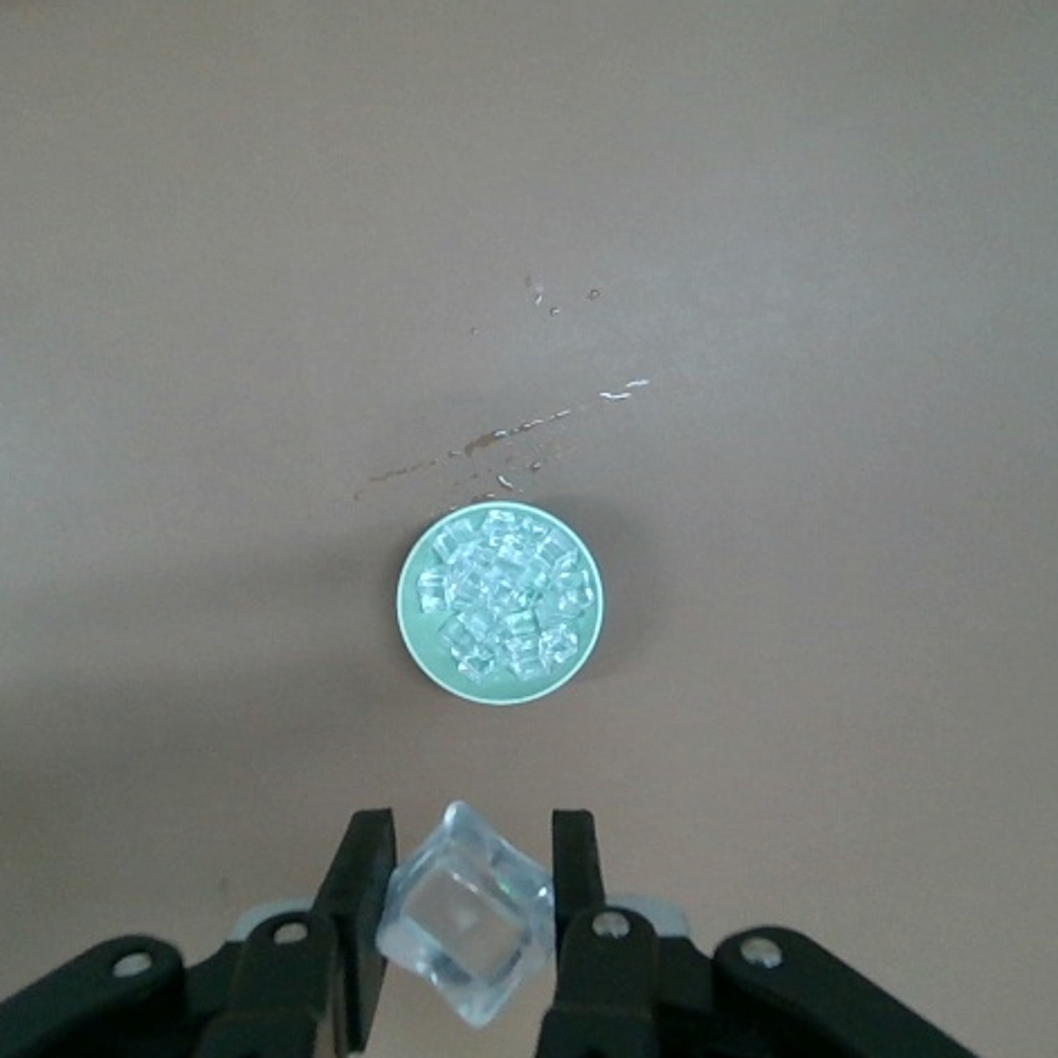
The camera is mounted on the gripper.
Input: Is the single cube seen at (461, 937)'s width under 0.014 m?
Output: No.
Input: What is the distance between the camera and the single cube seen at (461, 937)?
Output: 14.7 cm.
